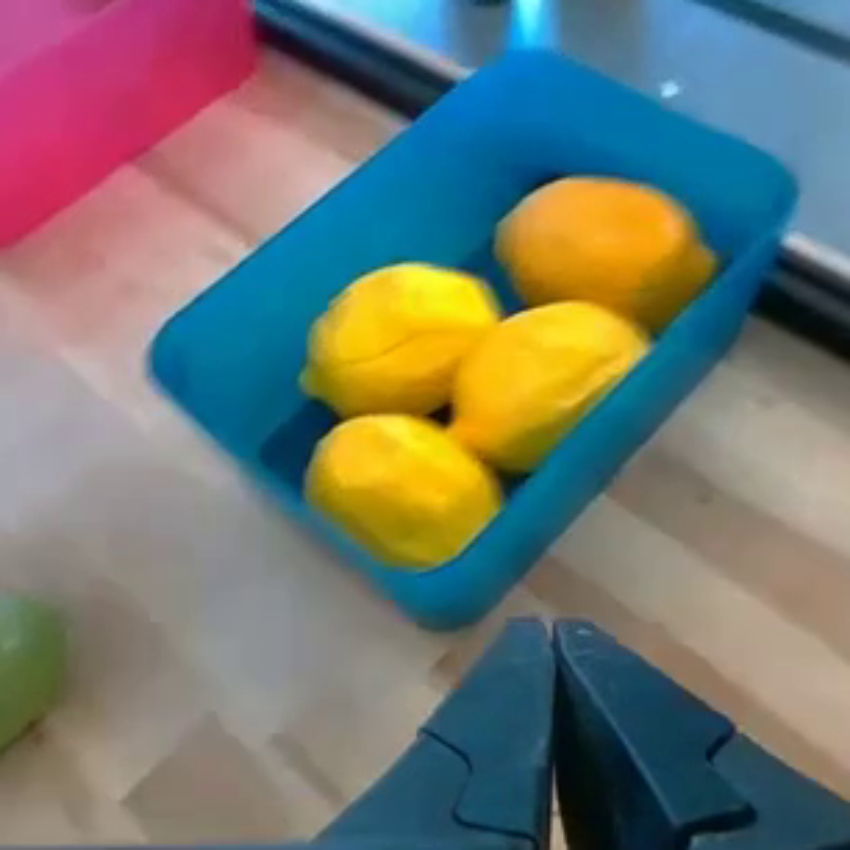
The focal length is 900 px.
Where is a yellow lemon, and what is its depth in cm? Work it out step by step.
Location: (401, 323)
Edges: (335, 301), (453, 373)
Size in the image = √((453 - 335)² + (373 - 301)²) = 138 px
Physical size ≈ 4.7 cm
Distance from the camera = focal length · physical size / size in the image = 900 · 4.7 / 138 = 30.7 cm
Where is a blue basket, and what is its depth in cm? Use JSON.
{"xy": [537, 123], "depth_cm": 33.7}
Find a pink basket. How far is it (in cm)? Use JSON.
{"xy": [6, 95], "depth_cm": 35.2}
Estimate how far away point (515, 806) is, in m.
0.061
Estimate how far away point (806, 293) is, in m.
0.320
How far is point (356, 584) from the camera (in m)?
0.302
